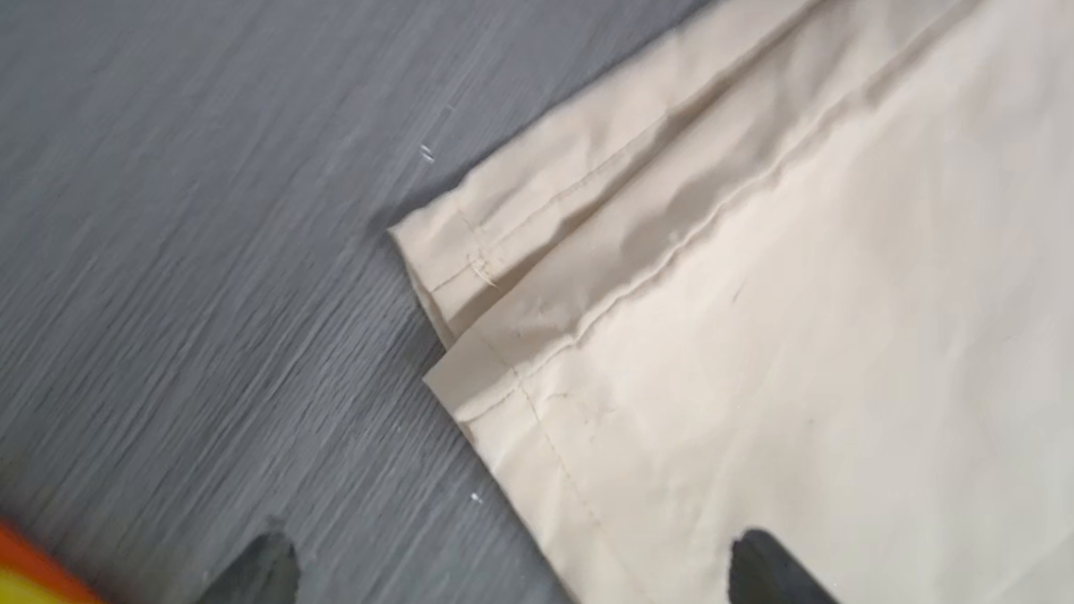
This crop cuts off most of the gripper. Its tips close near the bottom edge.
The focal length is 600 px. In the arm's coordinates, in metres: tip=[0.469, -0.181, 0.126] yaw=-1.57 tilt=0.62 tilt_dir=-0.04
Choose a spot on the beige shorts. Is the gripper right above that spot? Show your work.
Beige shorts: at (901, 284)
Where the gripper would land: (490, 446)
Offset right in the picture ≈ 0.152 m
Offset up in the picture ≈ 0.050 m
Picture right, in the arm's axes = (cos(yaw), sin(yaw)) = (cos(-1.57), sin(-1.57)) = (0.001, -1.000)
Picture up, in the arm's axes = (-sin(yaw), cos(yaw)) = (1.000, 0.001)
Move = offset right × picture right + offset up × picture up = 0.152 × (0.001, -1.000) + 0.050 × (1.000, 0.001) = (0.050, -0.152) m
Goal = tip + move = (0.469, -0.181) + (0.050, -0.152) = (0.519, -0.333) m
Length of the move = √(0.050² + (-0.152)²) = 0.160 m
Lined up (within 0.02 m)? 0.160 ≥ 0.02, so no
